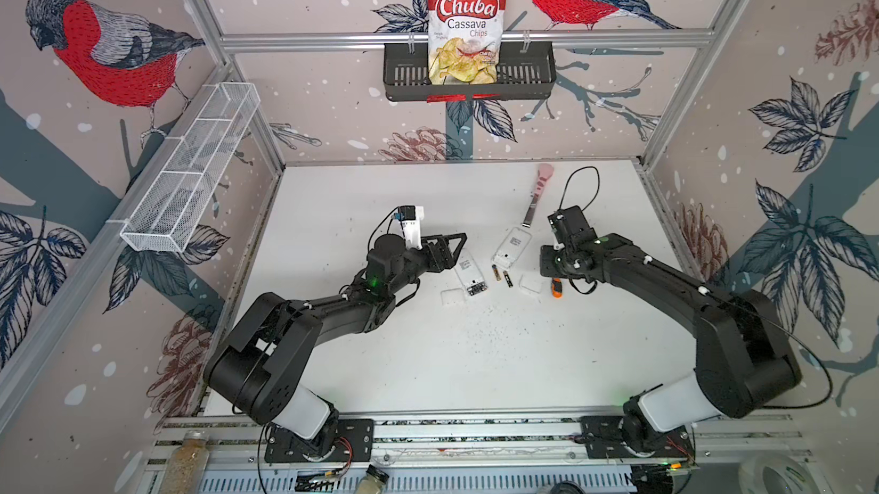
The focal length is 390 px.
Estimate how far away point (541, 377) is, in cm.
82.3
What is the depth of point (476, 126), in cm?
118.6
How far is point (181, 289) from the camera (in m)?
0.832
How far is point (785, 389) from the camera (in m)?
0.451
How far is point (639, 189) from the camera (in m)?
1.187
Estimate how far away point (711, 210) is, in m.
0.991
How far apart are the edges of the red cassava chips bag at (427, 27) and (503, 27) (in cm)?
17.1
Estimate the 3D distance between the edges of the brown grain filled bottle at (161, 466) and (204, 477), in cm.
7.5
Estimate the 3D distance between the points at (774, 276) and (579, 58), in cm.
65.8
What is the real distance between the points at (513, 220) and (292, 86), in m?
0.722
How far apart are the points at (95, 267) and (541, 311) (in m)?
0.848
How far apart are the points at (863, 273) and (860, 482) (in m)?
0.355
